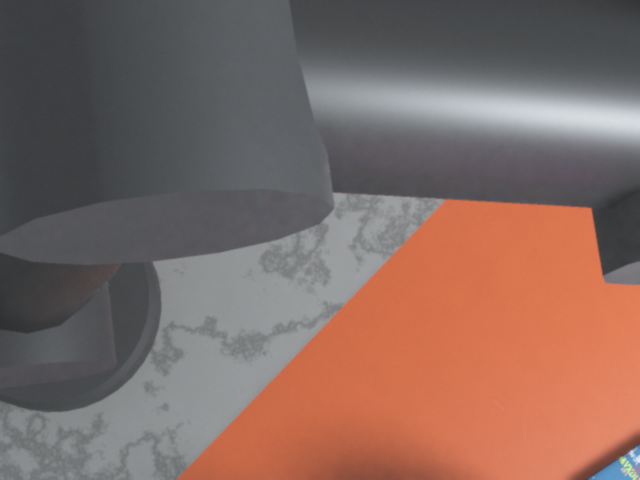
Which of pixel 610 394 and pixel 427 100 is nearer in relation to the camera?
pixel 427 100

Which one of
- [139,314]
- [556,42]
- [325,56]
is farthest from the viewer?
[139,314]

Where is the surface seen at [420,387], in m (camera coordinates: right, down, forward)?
(0.063, 0.093, 0.905)

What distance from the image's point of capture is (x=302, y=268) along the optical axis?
920mm

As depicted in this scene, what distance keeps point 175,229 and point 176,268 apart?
0.484 metres

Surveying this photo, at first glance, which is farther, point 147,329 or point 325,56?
point 147,329

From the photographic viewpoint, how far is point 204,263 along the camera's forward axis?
0.921 meters

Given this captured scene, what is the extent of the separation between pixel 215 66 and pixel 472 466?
545 millimetres

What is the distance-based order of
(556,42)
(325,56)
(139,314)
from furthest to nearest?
(139,314) → (556,42) → (325,56)

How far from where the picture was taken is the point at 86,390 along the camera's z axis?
87.2 cm

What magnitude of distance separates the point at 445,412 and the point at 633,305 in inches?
5.45

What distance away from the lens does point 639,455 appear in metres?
0.883

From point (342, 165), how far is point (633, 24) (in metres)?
0.111

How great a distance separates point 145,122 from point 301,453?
53.3 centimetres

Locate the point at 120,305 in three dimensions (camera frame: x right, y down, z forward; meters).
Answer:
(-0.123, 0.040, 0.881)

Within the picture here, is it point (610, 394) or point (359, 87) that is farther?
point (610, 394)

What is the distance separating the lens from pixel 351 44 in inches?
17.00

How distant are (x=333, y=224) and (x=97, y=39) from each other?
534 millimetres

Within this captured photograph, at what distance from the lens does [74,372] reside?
79.6 centimetres

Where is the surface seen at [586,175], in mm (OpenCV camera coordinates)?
(88, -21, 476)

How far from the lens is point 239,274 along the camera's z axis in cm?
91.9

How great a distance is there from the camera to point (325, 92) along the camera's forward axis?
0.430 meters

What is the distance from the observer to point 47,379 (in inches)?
32.03
